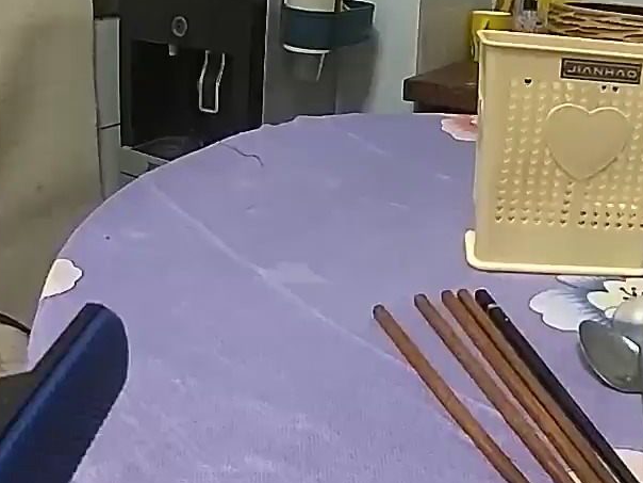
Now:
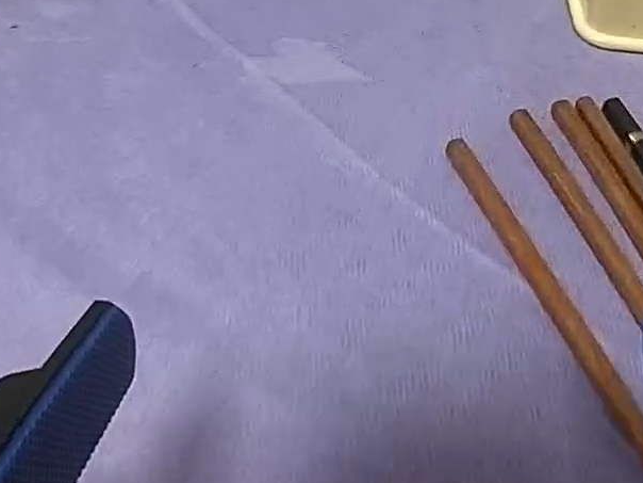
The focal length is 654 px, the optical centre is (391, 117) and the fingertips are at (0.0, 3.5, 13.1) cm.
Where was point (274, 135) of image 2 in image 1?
[272, 305]
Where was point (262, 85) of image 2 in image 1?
[267, 282]
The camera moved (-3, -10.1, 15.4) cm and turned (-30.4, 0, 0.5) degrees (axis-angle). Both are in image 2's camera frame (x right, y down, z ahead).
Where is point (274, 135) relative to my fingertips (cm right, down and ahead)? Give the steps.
In image 1: (272, 305)
Lens distortion: small
With the camera's turn undone = (272, 305) rotated by (30.4, 0, -0.5) degrees = (273, -49)
Disparity in y = -49 - 135 = -184 px
Pixels from centre = -49 - 117 = -166 px
Depth = (focal length * move down - pixels from centre * move ahead) / disparity = (654 * (-10.1) - (-166) * 15.4) / (-184) = (-6605.4 - (-2556.4)) / (-184) = -4049 / (-184) = 22.0 cm
Right of the camera = (x - centre x) * depth / focal length = (274 - 391) * 22.0 / 654 = -3.9 cm
Down from the camera = (y - centre y) * depth / focal length = (135 - 117) * 22.0 / 654 = 0.6 cm
From the fingertips = (right, down, depth) - fingertips = (-3.9, 0.6, 22.0) - (0.0, 3.5, 13.1) = (-3.9, -2.9, 8.9) cm
Would closing now pinch that exact spot? no
